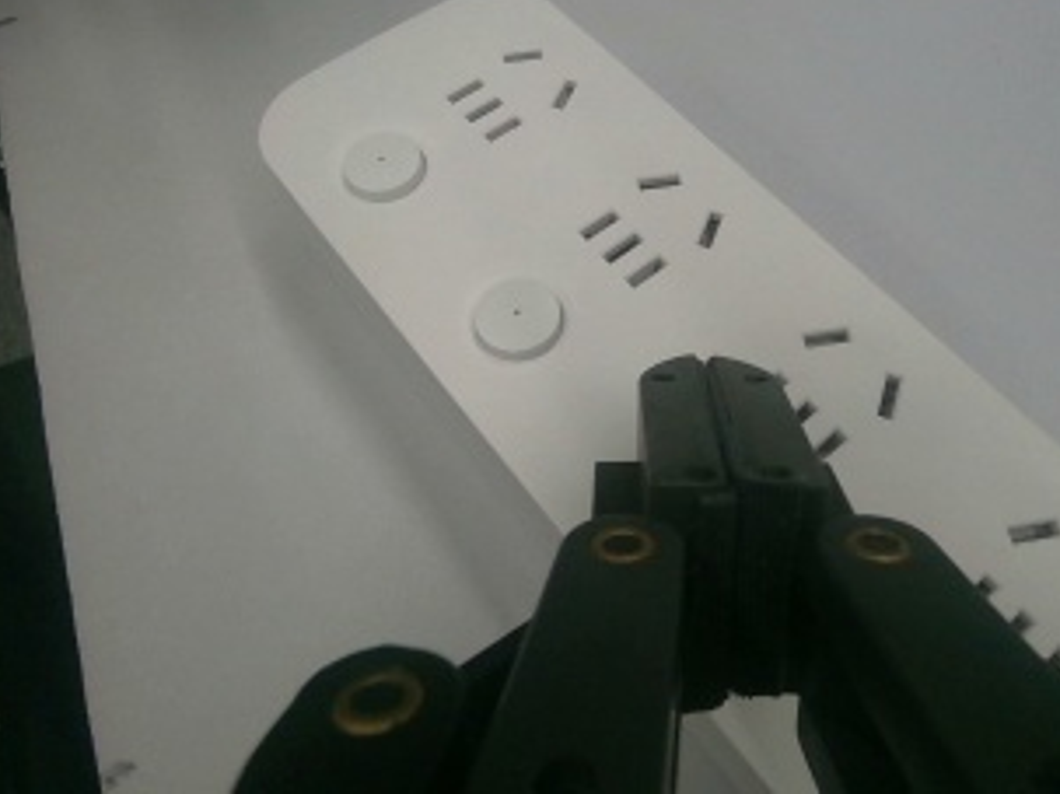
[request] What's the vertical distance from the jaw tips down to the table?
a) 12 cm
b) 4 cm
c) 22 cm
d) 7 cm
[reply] b
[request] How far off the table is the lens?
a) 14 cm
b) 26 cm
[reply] a
